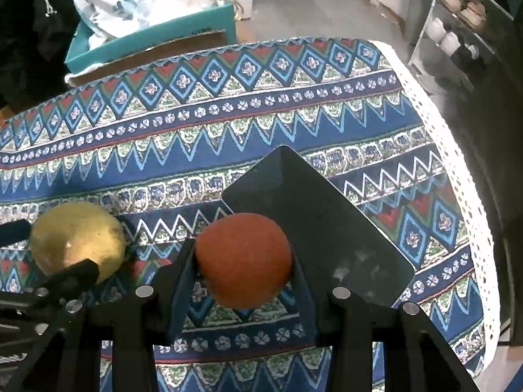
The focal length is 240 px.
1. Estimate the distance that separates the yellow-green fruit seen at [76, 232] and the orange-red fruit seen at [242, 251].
~118mm.
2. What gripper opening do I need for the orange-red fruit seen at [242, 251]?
~39mm.
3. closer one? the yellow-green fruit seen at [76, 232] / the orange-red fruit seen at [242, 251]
The orange-red fruit.
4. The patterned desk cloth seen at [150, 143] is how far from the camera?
~226mm.
